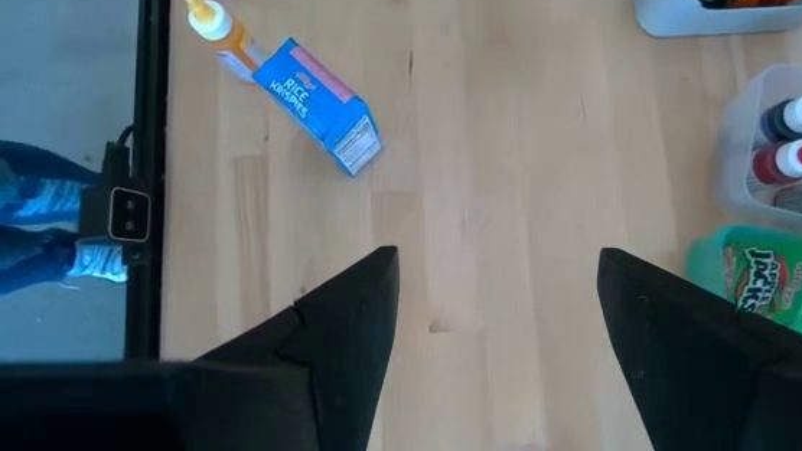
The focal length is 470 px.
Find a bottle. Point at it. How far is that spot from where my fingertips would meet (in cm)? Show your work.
Where the fingertips would meet: at (504, 268), depth ≈ 10.9 cm
Bottle: at (789, 160), depth ≈ 35.4 cm
Ahead = object depth − fingertip depth = 35.4 − 10.9 = 24.5 cm
Right of the fingertips ≈ 24.1 cm
Down from the fingertips ≈ -4.0 cm
Straight-line distance = √(ahead² + right² + down²) = √(24.5² + 24.1² + (-4.0)²) = 34.6 cm
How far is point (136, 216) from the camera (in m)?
0.394
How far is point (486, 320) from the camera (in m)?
0.418
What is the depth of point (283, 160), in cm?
43.6
